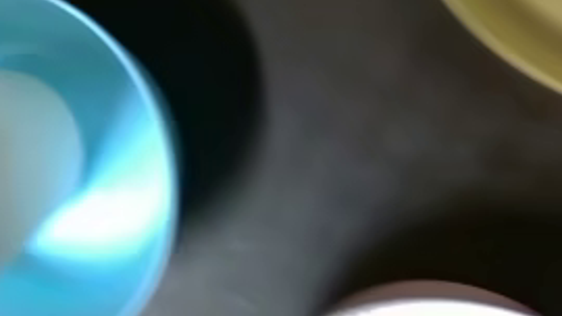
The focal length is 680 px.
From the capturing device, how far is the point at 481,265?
225 millimetres

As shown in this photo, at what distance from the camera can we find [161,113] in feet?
0.65

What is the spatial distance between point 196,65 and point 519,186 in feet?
0.35

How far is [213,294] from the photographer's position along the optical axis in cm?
23.9

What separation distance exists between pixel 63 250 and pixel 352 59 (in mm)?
122

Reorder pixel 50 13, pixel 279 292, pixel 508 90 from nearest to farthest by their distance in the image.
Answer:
pixel 50 13
pixel 508 90
pixel 279 292

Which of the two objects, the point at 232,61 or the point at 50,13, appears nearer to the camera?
the point at 50,13

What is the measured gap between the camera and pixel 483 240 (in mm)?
223

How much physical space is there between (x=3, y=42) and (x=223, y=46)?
7.5 centimetres

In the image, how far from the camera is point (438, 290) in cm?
21.7

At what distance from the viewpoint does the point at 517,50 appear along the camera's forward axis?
19.9cm

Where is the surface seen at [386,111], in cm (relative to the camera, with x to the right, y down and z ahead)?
(3.2, -1.5, 22.0)

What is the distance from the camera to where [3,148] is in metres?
0.17

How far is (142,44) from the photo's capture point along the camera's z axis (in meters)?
0.23

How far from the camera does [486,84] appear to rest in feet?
0.70

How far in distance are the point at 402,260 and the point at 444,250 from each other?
0.043 feet

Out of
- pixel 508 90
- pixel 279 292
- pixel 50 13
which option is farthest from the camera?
pixel 279 292

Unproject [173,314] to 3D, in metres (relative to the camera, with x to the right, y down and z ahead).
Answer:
(-0.039, 0.057, 0.243)

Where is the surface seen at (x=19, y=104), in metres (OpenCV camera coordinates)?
(-0.077, -0.016, 0.190)

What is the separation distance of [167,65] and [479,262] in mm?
119

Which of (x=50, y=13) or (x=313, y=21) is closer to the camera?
(x=50, y=13)
